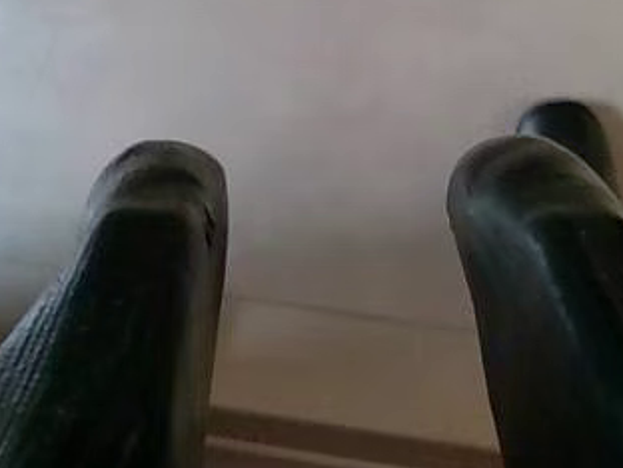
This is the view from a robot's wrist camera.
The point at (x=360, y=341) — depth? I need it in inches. 26.0
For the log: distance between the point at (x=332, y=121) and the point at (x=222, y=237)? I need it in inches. 20.9
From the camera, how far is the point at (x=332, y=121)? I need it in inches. 24.5
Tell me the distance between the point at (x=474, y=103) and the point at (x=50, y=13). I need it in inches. 13.6
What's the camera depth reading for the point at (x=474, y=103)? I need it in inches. 23.9
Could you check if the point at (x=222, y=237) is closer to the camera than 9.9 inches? yep
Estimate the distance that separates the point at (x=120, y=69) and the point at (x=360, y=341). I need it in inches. 11.4
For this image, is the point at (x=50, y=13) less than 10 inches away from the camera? nope
